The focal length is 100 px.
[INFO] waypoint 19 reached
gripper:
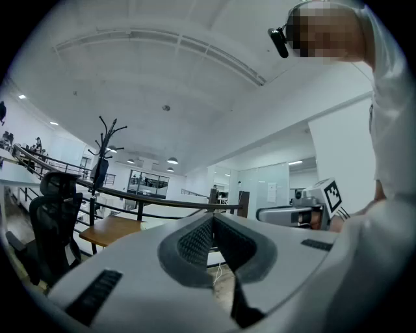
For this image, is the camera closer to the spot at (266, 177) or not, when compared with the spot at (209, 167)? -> yes
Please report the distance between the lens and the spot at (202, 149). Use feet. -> 14.7
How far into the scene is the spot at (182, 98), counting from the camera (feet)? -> 8.2
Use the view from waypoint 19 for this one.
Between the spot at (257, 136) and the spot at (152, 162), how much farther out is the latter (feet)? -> 16.0
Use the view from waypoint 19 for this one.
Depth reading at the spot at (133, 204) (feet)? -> 21.1
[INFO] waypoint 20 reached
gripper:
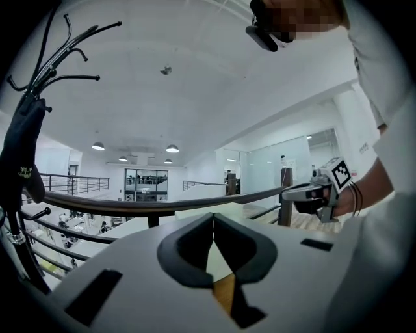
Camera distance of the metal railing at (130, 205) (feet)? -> 1.3
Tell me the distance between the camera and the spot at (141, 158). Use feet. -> 17.8
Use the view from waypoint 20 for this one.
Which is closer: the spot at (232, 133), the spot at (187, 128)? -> spot at (232, 133)
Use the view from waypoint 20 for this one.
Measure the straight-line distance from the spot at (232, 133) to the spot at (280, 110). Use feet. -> 4.0
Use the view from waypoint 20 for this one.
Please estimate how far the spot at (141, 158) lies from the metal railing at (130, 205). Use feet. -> 20.7
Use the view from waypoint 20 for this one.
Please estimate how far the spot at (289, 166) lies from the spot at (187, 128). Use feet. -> 14.4
